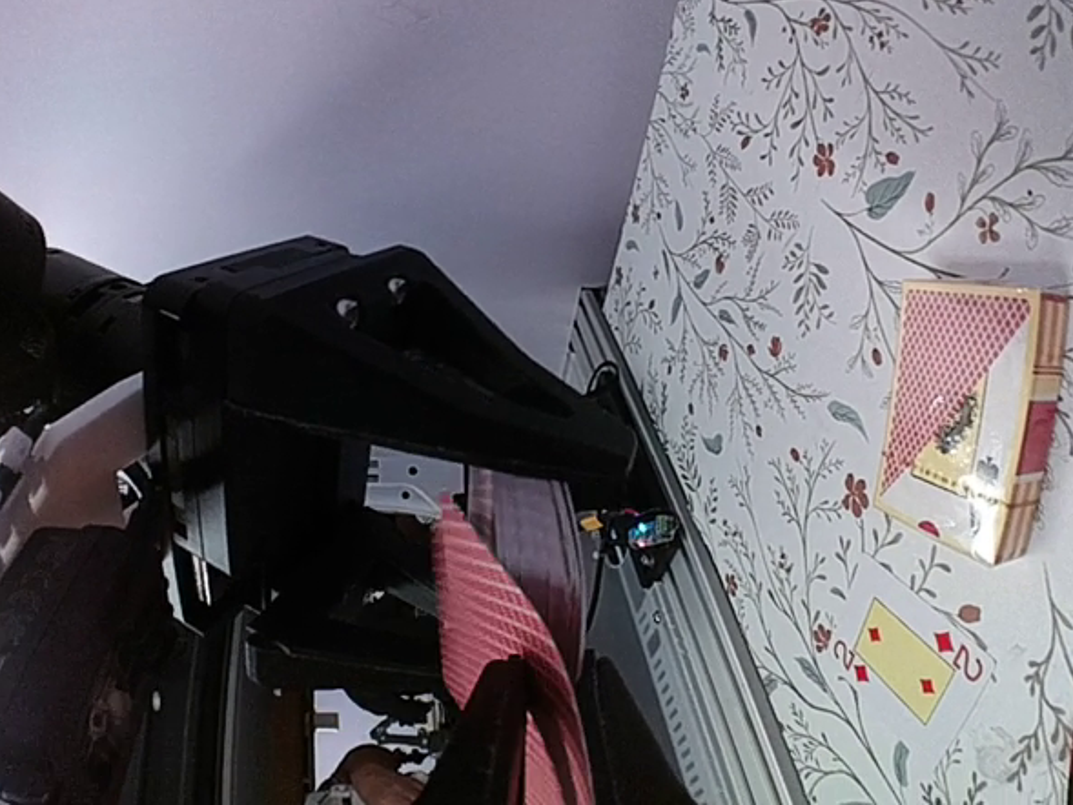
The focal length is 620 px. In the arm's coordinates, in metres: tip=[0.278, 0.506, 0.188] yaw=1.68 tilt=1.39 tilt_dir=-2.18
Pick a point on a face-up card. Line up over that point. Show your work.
Face-up card: pixel (915, 669)
Going straight down, the gripper lands at: (549, 682)
Offset right in the image: about -0.089 m (measured parallel to the ground, though from here the point appears right of the landing spot)
Offset up in the image: about -0.047 m (measured parallel to the ground, though from here the point appears above the landing spot)
Image right, in the arm's axes = (cos(yaw), sin(yaw)) = (cos(1.68), sin(1.68)) = (-0.109, 0.994)
Image up, in the arm's axes = (-sin(yaw), cos(yaw)) = (-0.994, -0.109)
Move = offset right * image right + offset up * image up = -0.089 * (-0.109, 0.994) + (-0.047) * (-0.994, -0.109) = (0.056, -0.083) m
Target = tip + move = (0.278, 0.506) + (0.056, -0.083) = (0.334, 0.423) m
Distance to move = sqrt(0.056^2 + (-0.083)^2) = 0.100 m
Lined up to begin with (within 0.02 m)? 0.100 >= 0.02, so no
